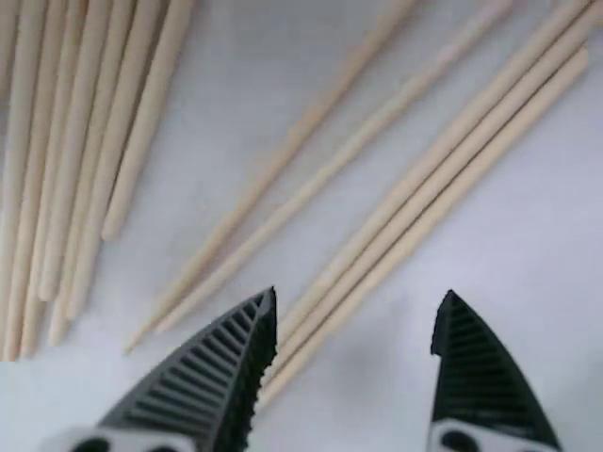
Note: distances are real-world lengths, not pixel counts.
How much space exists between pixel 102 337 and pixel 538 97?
0.535 ft

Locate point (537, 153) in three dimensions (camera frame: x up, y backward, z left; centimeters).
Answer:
(1.9, -12.2, -7.0)

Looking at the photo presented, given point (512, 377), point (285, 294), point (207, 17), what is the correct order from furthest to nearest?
point (285, 294), point (207, 17), point (512, 377)

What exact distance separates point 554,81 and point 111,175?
0.128 m

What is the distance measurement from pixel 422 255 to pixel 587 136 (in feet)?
0.185

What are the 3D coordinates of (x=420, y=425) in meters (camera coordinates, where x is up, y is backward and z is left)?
(-0.081, -0.170, -0.051)

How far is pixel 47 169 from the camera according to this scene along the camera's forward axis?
131 millimetres

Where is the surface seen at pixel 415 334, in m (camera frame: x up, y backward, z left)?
(-0.040, -0.151, -0.043)

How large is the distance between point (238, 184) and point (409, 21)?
0.065m

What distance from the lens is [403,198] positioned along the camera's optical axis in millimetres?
130

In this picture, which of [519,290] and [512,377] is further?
[519,290]

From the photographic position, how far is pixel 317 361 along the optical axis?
158 mm

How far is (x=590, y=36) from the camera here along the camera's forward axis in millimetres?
109

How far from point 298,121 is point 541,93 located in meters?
0.066

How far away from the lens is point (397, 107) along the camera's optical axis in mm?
121

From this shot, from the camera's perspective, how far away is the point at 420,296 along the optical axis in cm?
14.4

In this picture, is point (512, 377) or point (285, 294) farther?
point (285, 294)

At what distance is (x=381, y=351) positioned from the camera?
15.5cm

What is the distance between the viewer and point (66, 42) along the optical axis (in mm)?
115

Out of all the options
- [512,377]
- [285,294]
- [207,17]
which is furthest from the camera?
[285,294]

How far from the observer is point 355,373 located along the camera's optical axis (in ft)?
0.524

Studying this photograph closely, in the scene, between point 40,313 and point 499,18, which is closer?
point 499,18
